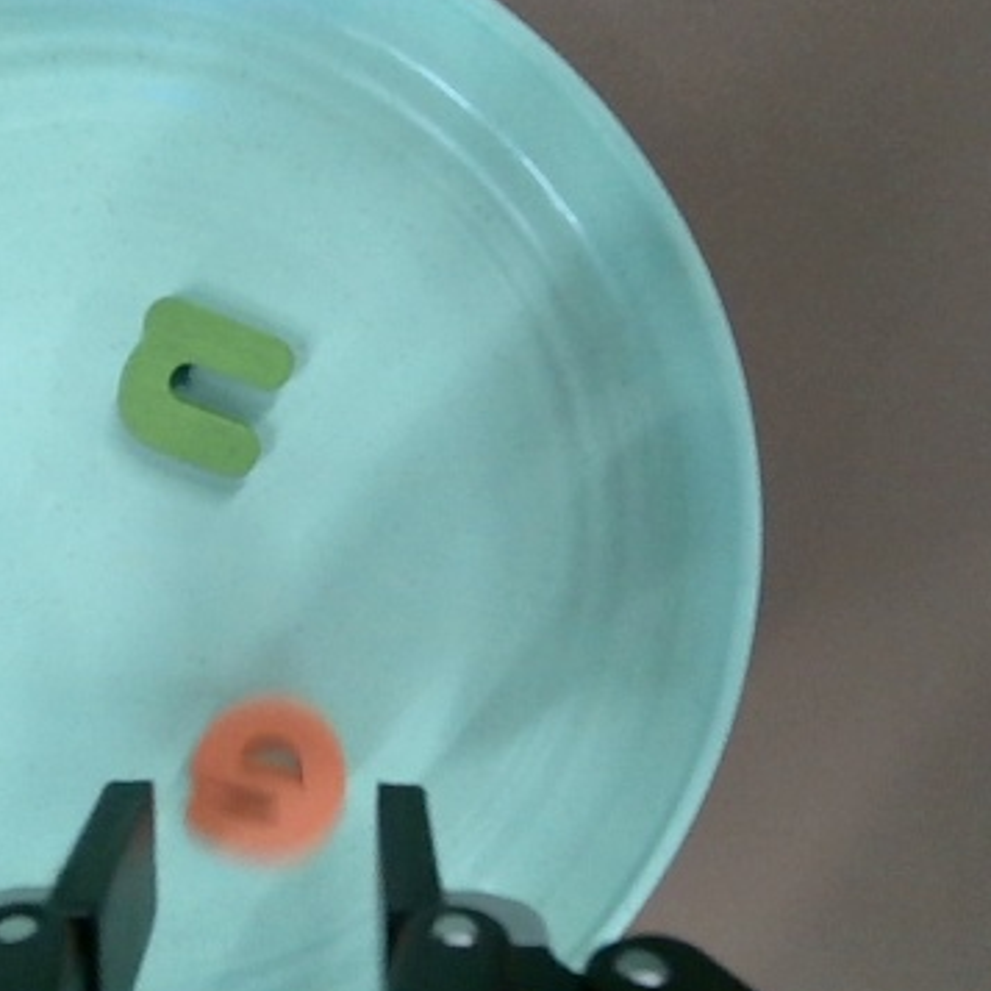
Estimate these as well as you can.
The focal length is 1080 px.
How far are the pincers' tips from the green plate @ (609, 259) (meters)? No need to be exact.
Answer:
My estimate: 0.10 m.
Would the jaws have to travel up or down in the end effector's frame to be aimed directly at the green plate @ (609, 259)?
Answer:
Shift up.
